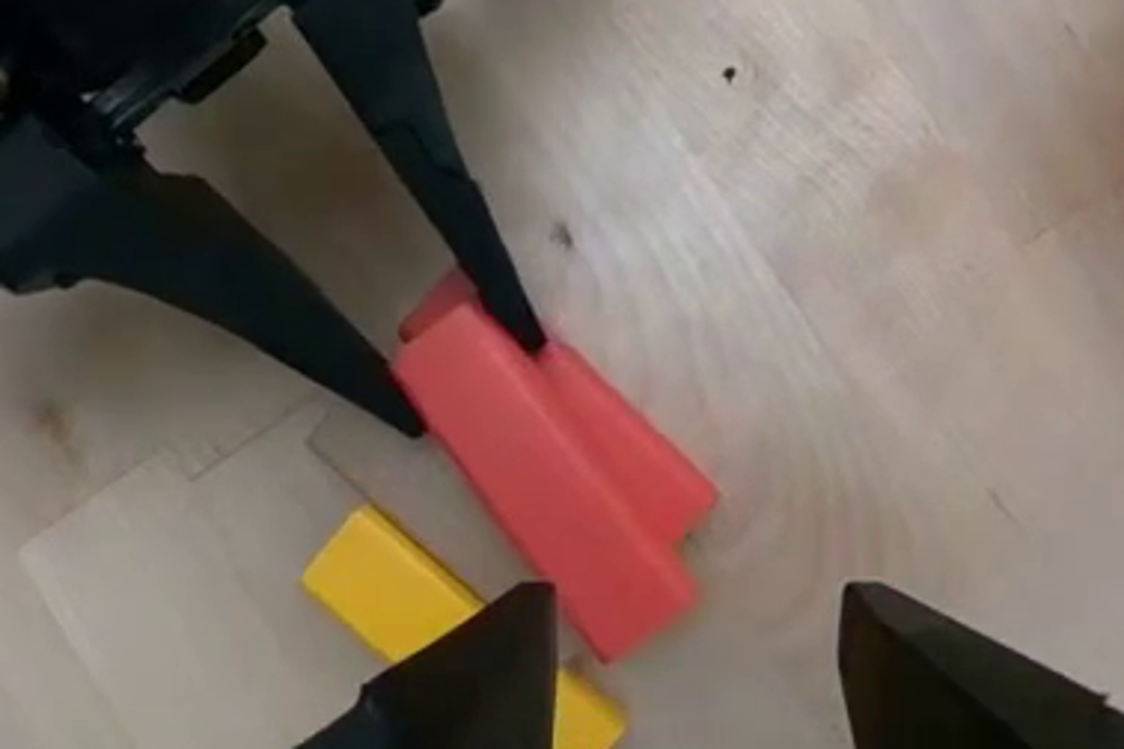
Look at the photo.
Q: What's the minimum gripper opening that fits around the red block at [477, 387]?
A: 2.2 cm
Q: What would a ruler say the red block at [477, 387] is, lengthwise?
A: 7.4 cm
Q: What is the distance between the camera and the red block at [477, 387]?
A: 19.0 cm
